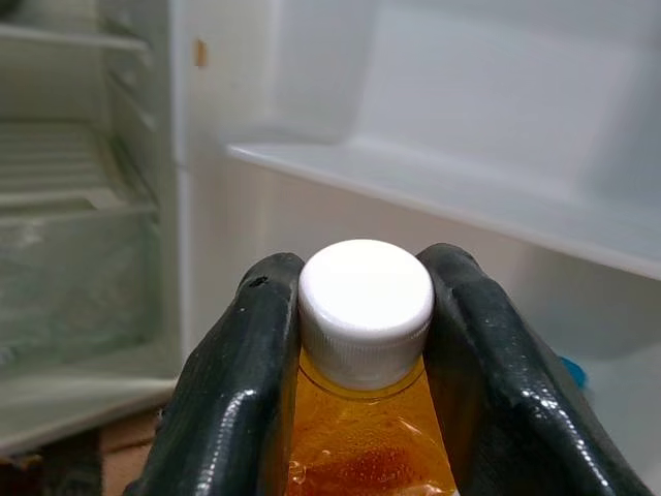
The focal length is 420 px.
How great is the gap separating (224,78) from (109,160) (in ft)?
1.009

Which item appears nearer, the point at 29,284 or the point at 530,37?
the point at 530,37

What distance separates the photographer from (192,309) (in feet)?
1.063

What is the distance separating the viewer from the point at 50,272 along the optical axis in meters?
0.474

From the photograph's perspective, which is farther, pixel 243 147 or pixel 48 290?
pixel 48 290

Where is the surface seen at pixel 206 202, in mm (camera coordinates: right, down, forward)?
(-85, -28, 288)

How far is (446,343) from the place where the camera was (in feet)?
0.239

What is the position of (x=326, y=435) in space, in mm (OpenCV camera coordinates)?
(-1, 41, 90)

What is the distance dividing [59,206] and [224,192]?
25.9 cm

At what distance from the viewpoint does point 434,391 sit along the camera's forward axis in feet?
0.268

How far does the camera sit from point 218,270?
0.328 m

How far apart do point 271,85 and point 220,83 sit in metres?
0.042

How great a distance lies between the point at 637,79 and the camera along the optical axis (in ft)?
0.740

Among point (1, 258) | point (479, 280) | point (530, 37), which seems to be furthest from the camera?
point (1, 258)

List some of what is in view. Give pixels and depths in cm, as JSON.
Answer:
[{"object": "white cap", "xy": [367, 304], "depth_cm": 7.7}]

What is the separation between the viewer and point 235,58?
0.874 feet

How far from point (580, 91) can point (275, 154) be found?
0.598 ft

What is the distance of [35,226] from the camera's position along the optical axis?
440 mm
